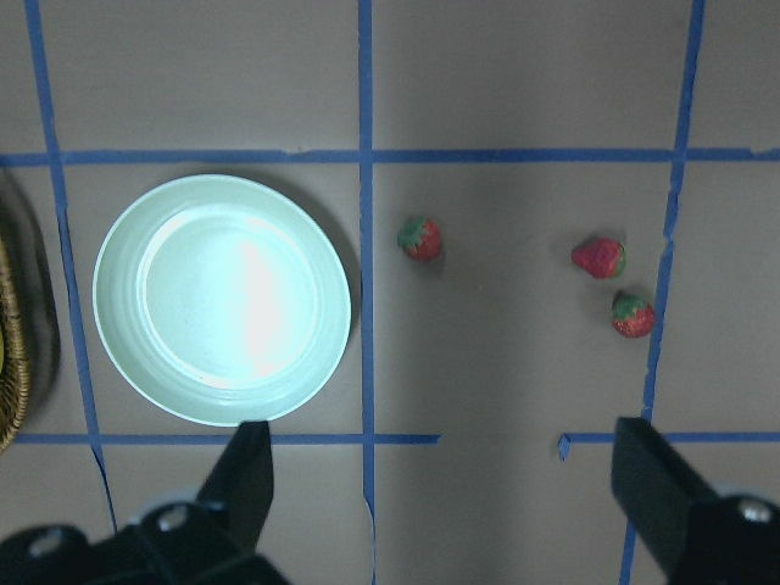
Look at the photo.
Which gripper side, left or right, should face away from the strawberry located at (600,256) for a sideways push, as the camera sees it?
left
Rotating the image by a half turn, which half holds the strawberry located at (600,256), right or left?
left
